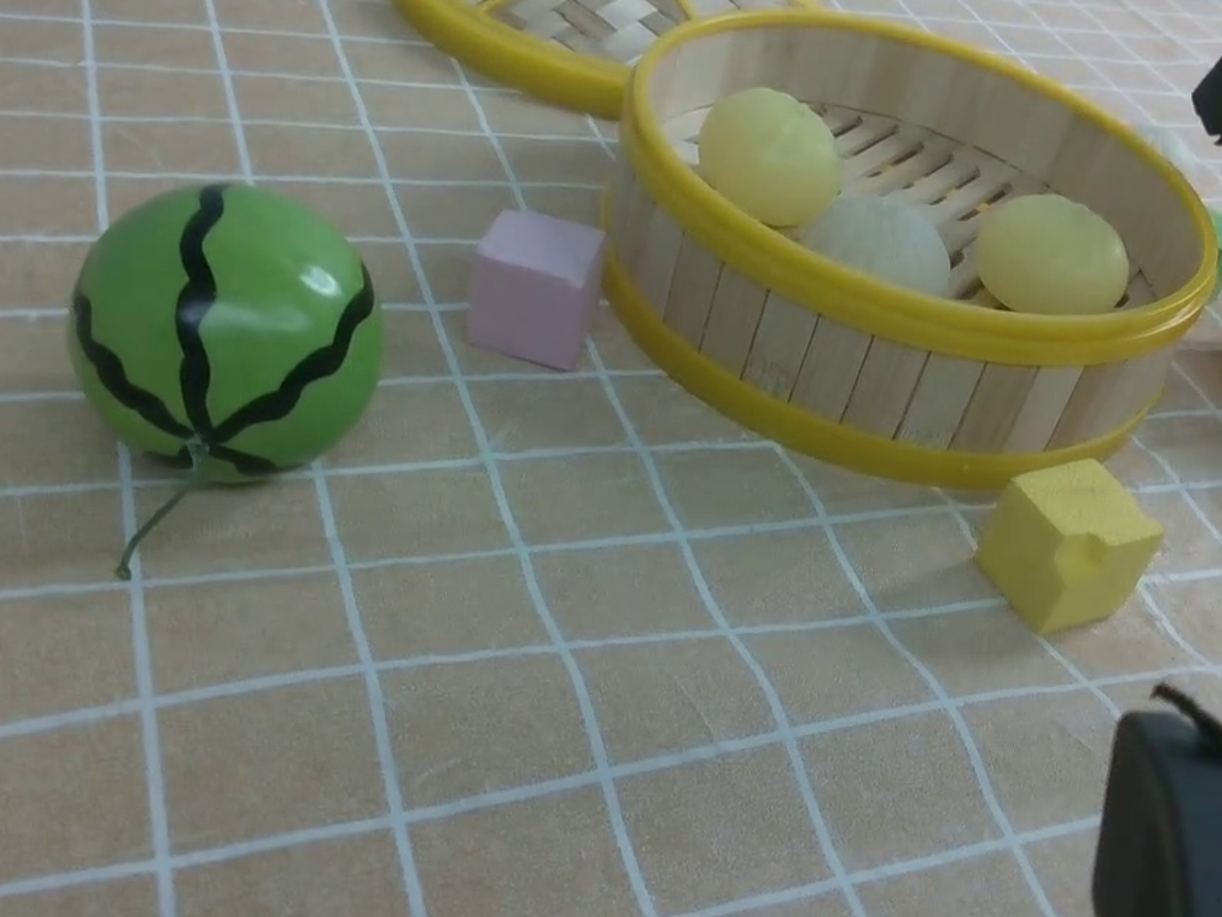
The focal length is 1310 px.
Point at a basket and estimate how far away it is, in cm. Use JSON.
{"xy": [937, 392], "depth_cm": 40.9}
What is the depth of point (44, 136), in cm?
46.1
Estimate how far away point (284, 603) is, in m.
0.332
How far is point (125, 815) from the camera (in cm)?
28.0
